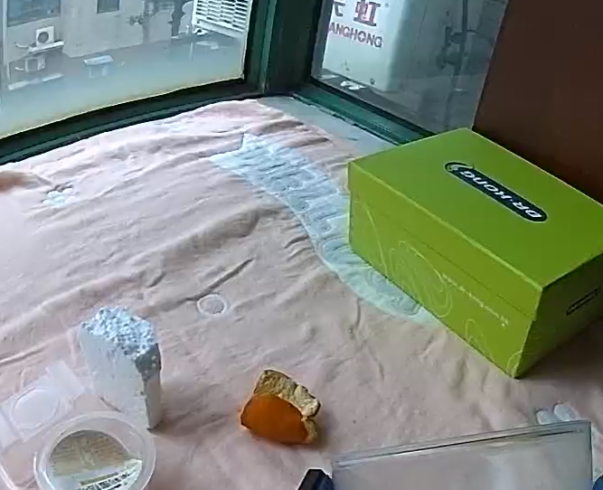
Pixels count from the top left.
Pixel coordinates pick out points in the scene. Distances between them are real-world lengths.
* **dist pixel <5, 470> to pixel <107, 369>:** 4 inches
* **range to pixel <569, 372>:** 15 inches
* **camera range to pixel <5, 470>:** 12 inches
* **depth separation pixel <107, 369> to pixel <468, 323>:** 3 inches
